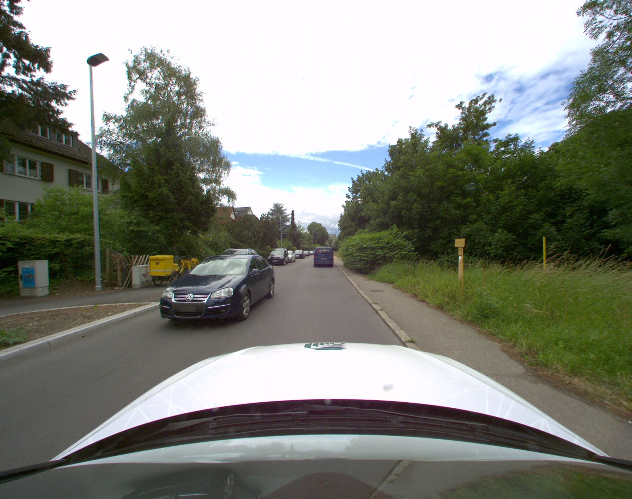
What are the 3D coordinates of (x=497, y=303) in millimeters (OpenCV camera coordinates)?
(3659, 1071, 4912)

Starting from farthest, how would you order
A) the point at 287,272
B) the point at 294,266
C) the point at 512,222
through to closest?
the point at 294,266
the point at 287,272
the point at 512,222

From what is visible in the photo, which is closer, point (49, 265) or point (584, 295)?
point (584, 295)

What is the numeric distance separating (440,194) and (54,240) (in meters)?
18.9

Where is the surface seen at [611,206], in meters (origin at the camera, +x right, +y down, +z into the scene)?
(11.50, -1.64, 9.39)

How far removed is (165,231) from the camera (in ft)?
42.7

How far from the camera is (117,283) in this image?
9.55m

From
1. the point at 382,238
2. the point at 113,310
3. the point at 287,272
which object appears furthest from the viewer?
the point at 287,272

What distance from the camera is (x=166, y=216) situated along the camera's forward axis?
40.3ft

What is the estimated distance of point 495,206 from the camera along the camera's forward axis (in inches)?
472

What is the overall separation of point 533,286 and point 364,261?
9.22 meters

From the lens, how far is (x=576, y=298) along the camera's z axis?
452cm

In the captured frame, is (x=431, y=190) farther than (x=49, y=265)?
Yes

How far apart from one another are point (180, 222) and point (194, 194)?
1.61m

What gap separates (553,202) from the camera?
11920mm

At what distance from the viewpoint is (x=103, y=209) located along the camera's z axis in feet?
33.9

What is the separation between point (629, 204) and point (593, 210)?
127 inches

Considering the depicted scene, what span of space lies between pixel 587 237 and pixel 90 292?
19.0 m

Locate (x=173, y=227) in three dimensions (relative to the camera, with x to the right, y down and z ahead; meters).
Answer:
(-7.13, -1.07, 12.62)

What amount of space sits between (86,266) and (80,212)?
2.23 metres

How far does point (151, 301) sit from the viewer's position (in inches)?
288

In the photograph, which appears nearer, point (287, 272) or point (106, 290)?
point (106, 290)

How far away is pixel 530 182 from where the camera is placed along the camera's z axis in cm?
1252
